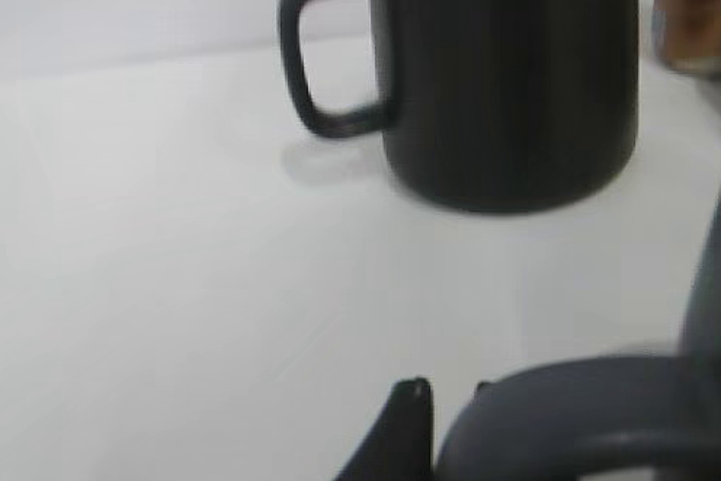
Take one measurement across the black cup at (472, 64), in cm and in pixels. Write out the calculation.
Real span: about 11.0 cm
Opposite edges: (285, 64), (637, 64)
Apparent span = 637 - 285 = 352 px
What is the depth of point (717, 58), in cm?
29.0
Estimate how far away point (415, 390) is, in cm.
11.2
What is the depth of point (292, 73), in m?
0.224
